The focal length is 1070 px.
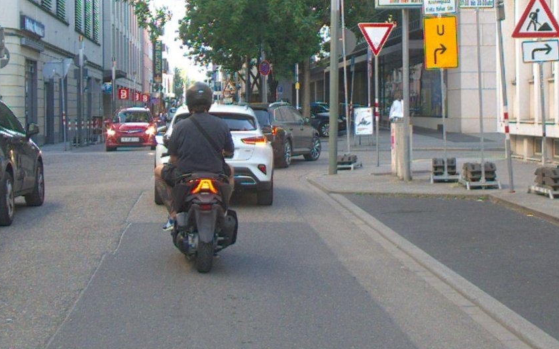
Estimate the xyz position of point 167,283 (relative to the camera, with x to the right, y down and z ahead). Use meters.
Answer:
(-0.97, 0.89, 9.30)

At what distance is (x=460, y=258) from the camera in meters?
10.9

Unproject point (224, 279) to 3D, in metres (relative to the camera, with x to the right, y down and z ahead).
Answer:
(-0.49, 0.88, 9.51)

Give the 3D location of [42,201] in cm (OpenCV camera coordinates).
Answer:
(-362, 39, 1631)

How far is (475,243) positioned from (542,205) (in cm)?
296

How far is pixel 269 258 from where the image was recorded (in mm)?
10798

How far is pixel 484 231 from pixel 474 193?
4091mm

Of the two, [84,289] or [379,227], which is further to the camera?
[379,227]

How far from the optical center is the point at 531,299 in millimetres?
8624

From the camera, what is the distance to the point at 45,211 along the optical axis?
15619 millimetres

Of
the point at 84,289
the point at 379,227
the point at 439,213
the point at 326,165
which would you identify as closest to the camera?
the point at 84,289

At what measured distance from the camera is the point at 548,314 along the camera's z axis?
7951 mm

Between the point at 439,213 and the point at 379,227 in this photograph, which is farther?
the point at 439,213

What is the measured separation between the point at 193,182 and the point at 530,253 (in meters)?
3.59

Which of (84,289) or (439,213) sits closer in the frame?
(84,289)

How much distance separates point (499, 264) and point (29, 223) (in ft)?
21.7

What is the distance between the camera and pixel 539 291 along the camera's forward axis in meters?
8.87

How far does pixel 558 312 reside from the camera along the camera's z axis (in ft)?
26.0

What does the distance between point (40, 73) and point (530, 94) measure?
2581 cm

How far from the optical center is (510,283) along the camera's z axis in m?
9.22

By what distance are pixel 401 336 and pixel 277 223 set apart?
22.2ft

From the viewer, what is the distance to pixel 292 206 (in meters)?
16.3

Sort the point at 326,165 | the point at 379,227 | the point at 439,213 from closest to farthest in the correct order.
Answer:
the point at 379,227 → the point at 439,213 → the point at 326,165
